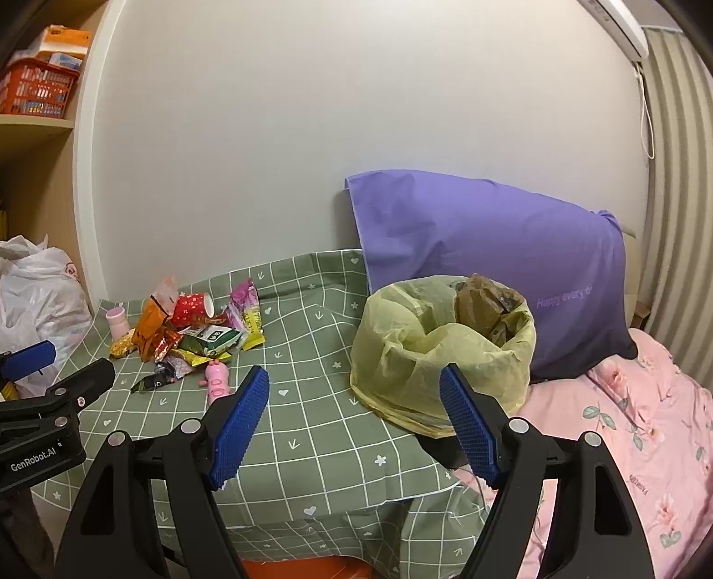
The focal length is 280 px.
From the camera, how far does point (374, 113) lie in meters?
0.51

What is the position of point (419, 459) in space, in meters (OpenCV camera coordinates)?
(0.078, 0.209, 0.295)

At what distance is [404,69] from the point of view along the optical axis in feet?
1.58

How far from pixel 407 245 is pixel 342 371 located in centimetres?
25.5

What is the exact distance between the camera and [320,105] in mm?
477

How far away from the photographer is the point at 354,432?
0.32 metres

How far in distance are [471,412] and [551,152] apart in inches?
37.44

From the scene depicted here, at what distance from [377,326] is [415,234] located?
234mm

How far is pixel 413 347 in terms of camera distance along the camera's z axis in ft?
1.12

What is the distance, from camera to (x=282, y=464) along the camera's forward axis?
0.872ft

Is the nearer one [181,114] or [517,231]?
[181,114]

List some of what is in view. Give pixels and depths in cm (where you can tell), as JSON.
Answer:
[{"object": "yellow bag", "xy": [440, 350], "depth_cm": 28.2}, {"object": "pink floral quilt", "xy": [635, 423]}, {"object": "purple pillow", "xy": [485, 246], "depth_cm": 52.6}, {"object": "red paper cup", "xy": [192, 307], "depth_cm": 46.2}]

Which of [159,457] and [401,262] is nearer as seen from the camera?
[159,457]

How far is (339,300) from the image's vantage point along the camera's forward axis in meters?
0.56

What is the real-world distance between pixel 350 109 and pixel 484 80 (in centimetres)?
38.9

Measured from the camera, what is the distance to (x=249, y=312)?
48.6cm

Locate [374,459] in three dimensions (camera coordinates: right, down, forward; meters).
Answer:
(0.022, 0.198, 0.286)

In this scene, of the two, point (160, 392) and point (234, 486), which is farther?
point (160, 392)
